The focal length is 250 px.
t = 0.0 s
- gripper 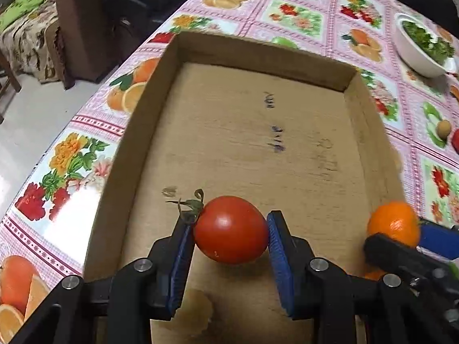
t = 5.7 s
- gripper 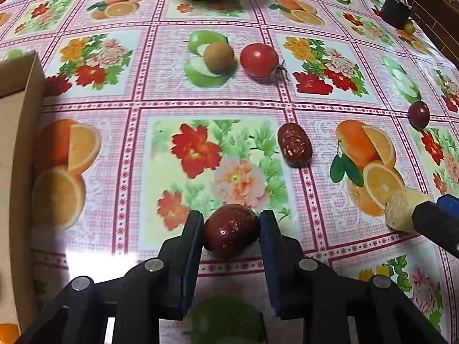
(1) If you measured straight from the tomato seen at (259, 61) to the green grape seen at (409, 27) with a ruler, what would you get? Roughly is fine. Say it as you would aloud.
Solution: fifteen inches
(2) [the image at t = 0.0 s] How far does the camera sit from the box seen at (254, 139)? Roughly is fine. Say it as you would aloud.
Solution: eight inches
